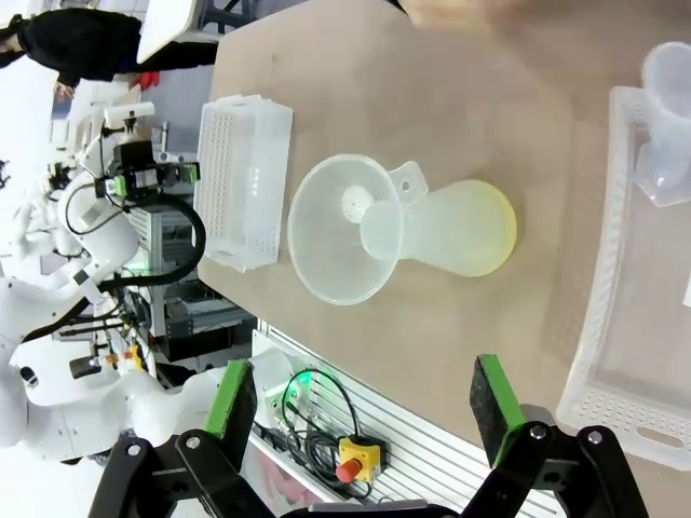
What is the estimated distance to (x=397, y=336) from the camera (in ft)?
1.670

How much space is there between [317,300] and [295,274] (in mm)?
67

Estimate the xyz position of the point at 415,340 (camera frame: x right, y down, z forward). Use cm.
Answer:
(8.7, 9.7, 49.0)

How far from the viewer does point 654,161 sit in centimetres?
27.5

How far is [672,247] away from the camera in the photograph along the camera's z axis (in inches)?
10.70

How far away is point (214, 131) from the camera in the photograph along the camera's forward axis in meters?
0.707

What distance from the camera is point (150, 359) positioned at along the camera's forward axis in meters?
1.671

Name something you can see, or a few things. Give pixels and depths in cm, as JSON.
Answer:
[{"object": "funnel", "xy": [343, 228], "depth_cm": 30.5}]

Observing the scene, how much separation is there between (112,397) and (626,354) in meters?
0.824

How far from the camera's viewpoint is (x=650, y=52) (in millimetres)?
255

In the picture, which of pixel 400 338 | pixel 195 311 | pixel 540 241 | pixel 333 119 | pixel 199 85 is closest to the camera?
pixel 540 241

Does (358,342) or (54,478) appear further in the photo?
(54,478)

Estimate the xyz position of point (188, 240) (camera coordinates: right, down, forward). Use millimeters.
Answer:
(-788, -121, 1829)

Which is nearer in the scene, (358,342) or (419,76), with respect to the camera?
(419,76)

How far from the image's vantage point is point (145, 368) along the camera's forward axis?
5.609 ft

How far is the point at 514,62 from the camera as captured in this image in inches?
14.21

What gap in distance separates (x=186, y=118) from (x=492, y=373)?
3442mm

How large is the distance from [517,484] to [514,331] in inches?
13.81
